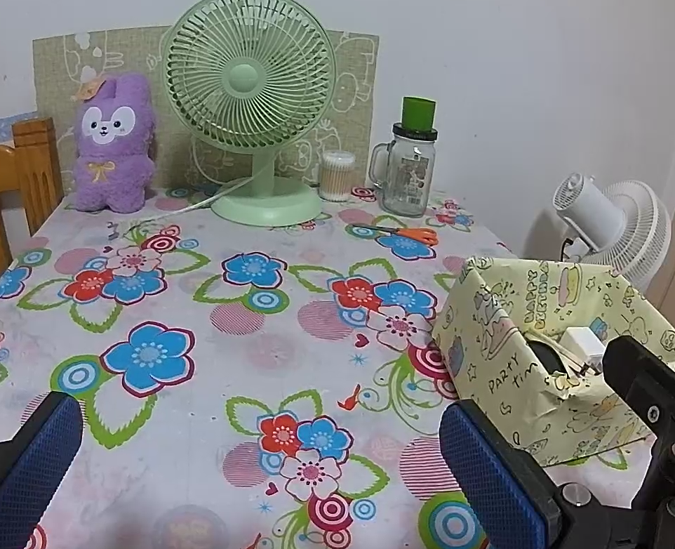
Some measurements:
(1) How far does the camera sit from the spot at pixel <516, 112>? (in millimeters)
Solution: 799 mm
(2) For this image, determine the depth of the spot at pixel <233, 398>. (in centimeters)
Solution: 32.2 cm
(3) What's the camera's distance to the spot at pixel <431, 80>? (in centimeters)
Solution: 72.9 cm
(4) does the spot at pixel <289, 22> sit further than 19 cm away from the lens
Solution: Yes
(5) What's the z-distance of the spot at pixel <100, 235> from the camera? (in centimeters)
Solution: 52.7 cm
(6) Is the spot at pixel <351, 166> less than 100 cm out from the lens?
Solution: Yes
